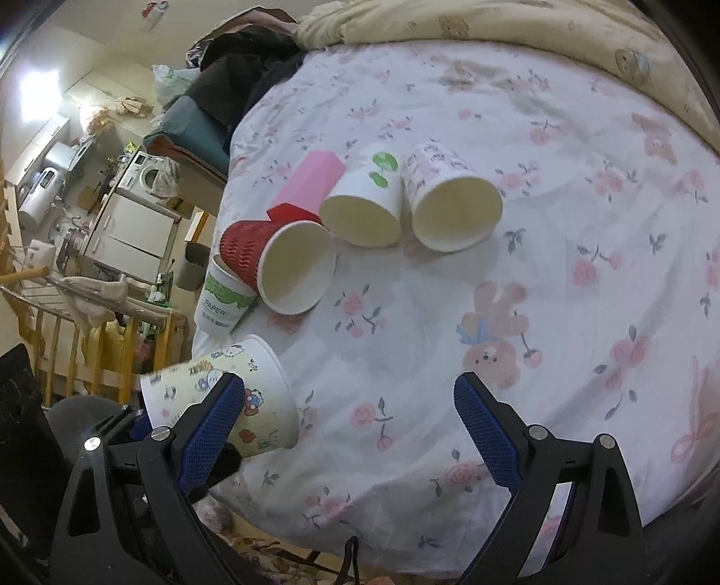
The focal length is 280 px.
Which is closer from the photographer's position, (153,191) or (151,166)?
(153,191)

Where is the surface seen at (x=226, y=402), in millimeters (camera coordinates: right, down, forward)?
(-47, 40, 94)

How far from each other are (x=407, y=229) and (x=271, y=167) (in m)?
0.289

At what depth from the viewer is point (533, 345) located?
0.150m

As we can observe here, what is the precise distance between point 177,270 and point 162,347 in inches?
18.23

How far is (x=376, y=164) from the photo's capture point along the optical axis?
0.704ft

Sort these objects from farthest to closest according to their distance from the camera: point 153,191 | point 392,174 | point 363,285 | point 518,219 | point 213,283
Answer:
point 153,191 → point 213,283 → point 363,285 → point 392,174 → point 518,219

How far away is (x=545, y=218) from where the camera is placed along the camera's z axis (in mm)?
169

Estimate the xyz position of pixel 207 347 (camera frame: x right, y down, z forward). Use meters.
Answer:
(-0.187, 0.063, 0.330)

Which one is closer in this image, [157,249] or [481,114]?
[481,114]

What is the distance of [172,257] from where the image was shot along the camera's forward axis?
2.156 meters

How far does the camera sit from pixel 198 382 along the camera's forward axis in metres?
0.117

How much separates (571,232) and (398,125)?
0.244m

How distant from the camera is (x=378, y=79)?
352 mm

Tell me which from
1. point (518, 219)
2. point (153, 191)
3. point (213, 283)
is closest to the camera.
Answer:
point (518, 219)

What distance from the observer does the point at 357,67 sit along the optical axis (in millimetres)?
401

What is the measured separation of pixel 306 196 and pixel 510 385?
9.50 inches

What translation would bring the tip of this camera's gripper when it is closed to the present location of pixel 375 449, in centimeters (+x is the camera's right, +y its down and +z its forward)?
(1.9, 7.6, 5.8)

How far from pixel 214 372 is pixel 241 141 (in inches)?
22.70

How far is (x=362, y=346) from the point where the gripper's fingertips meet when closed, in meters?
0.100

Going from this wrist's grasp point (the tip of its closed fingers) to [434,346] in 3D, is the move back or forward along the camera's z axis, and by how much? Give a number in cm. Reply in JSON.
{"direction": "forward", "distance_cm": 6.4}

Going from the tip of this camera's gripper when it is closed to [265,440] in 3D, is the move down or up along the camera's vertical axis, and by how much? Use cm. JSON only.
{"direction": "down", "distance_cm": 3.3}

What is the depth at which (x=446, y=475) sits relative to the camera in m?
0.138

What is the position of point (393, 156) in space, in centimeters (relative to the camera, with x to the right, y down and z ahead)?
(4.0, -12.8, 22.4)

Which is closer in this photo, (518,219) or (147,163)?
(518,219)

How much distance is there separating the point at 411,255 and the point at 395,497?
0.190 metres

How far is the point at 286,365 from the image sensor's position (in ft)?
0.860
